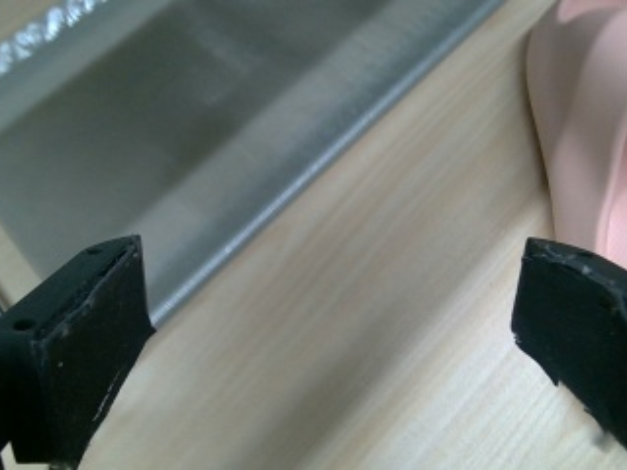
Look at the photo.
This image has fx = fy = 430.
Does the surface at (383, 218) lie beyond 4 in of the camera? yes
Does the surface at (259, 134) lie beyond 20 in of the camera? no
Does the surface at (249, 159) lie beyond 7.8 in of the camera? yes
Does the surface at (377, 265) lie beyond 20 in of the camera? no
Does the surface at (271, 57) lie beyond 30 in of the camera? no
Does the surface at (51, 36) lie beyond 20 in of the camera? no
